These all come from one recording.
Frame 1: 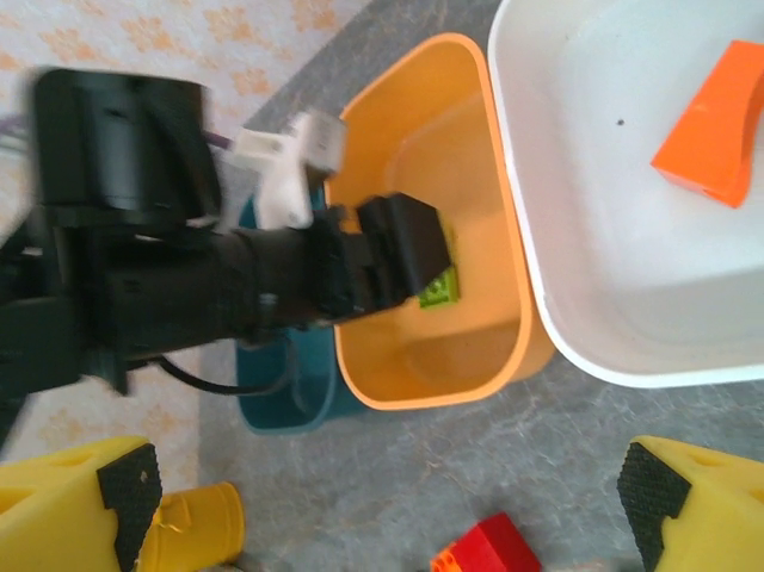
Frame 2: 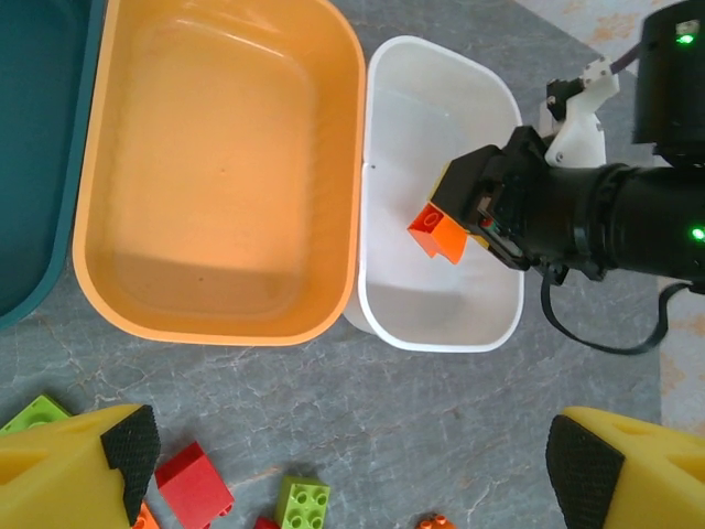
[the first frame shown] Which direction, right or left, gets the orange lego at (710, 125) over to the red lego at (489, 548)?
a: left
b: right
a
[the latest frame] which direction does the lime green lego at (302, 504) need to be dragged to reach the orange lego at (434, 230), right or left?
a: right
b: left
a
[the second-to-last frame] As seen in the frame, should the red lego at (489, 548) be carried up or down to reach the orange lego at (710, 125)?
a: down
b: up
b
